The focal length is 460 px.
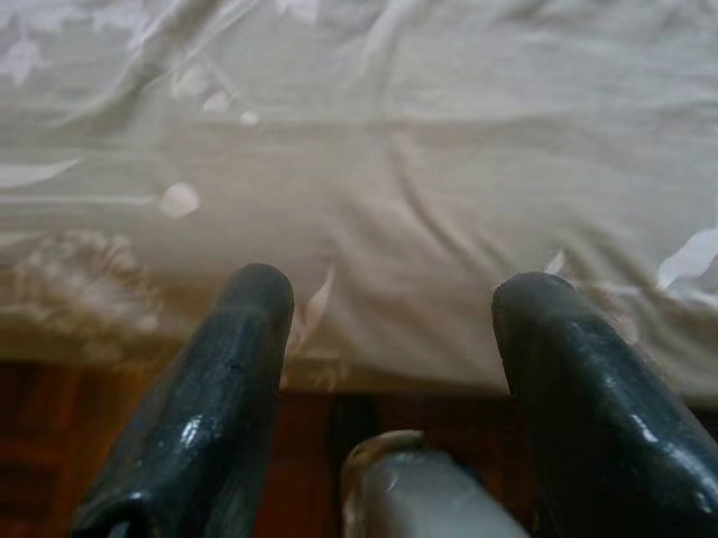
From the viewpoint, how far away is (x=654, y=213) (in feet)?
0.868

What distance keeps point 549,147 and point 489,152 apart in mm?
37

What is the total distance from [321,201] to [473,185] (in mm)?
91

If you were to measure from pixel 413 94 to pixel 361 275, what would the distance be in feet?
0.380

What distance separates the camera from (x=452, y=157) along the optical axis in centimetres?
27.0

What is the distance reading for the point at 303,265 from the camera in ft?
0.869

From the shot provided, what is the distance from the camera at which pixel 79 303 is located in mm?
274

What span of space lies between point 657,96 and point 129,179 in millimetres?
326

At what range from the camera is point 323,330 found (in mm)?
274

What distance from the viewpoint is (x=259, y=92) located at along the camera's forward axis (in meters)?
0.276

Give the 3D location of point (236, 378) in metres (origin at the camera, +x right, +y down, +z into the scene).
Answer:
(-0.017, 0.015, 0.062)

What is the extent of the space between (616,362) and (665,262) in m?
0.245

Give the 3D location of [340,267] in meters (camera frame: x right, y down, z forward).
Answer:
(-0.010, -0.001, 0.265)

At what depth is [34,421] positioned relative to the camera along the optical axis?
818 mm

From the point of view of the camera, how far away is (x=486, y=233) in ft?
0.866

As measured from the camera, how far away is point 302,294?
0.267 metres

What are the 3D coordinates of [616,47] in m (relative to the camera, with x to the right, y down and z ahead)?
(0.164, -0.140, 0.282)

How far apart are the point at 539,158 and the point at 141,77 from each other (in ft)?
0.807
